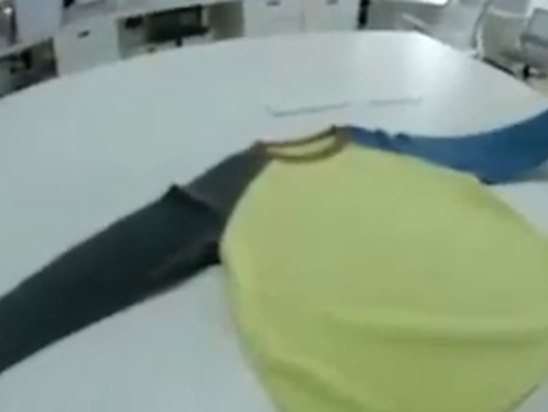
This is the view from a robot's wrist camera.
Are the camera and the spot at [278, 289] more than 20 cm apart? Return a boolean. Answer: true
What is the depth separation between the spot at [204, 377] and the spot at [465, 118], the farther of the two? Answer in a sentence. Answer: Along the depth axis, the spot at [465, 118] lies beyond the spot at [204, 377] by 38.7 cm.
How far off is the spot at [455, 40] from whoever took this picture? Answer in a sentence. Answer: Seen from the camera, the spot at [455, 40] lies at a depth of 230.3 cm.
